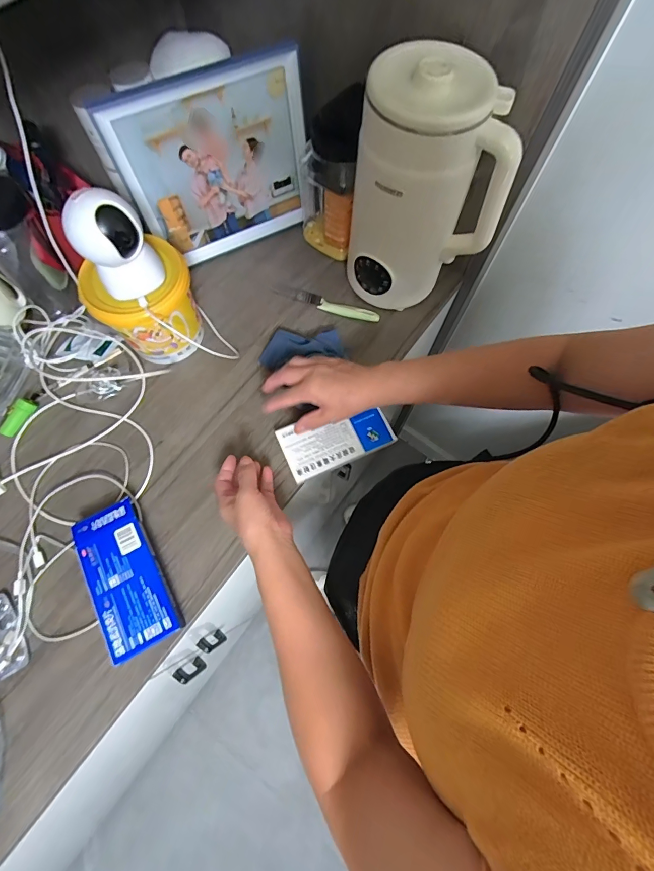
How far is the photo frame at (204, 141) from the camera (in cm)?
56.3
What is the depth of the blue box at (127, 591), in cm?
46.0
